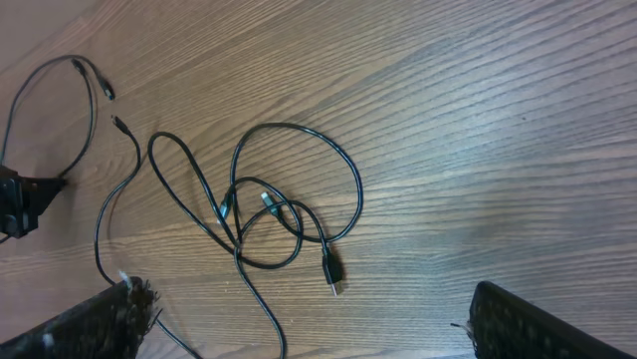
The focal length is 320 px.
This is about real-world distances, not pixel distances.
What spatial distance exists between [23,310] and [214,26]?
681 mm

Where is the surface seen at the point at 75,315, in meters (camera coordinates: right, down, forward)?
(-0.052, 0.029, 0.069)

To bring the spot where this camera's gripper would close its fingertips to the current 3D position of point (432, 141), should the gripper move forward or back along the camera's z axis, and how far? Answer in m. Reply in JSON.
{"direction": "forward", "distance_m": 0.209}

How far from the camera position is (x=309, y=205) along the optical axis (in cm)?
36.1

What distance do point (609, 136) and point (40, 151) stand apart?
825 millimetres

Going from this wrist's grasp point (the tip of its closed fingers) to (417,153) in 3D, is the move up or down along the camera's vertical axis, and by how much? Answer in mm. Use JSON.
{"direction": "up", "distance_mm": 59}

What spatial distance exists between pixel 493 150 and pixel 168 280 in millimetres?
441

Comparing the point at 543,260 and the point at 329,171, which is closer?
the point at 543,260

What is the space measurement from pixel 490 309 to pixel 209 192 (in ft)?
1.25

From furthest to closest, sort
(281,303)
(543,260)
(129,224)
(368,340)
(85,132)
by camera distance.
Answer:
(85,132), (129,224), (281,303), (368,340), (543,260)

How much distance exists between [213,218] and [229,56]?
20.8 cm

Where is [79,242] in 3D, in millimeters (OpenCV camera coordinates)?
(-409, 111, 552)

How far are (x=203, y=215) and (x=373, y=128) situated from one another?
252 mm

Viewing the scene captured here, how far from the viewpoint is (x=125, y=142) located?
494 mm

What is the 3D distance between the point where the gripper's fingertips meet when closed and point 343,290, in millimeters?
267

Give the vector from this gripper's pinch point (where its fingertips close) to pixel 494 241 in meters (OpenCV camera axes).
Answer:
(0.158, 0.021, 0.189)

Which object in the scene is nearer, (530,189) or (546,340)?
(546,340)

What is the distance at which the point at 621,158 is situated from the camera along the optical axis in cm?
24.5

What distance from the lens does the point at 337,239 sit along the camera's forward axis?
34.7cm

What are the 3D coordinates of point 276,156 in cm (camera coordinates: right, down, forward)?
(-4.6, -2.6, 37.8)

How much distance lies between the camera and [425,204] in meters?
0.31

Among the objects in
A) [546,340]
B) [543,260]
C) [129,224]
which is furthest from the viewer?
[129,224]

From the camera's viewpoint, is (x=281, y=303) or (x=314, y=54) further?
(x=281, y=303)

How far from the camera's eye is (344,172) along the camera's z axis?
342 mm

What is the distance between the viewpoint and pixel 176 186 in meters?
0.45

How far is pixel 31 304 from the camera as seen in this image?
0.63m

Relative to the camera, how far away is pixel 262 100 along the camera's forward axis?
1.262 feet
